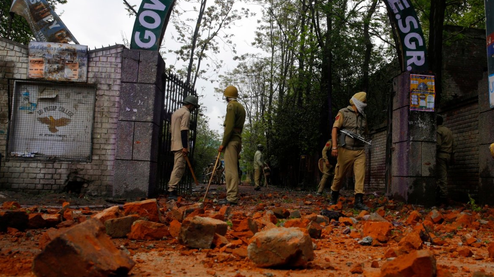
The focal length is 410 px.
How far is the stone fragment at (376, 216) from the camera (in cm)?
509.4
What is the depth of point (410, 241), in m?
3.348
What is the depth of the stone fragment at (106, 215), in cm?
395.3
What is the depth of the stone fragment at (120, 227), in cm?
374.0
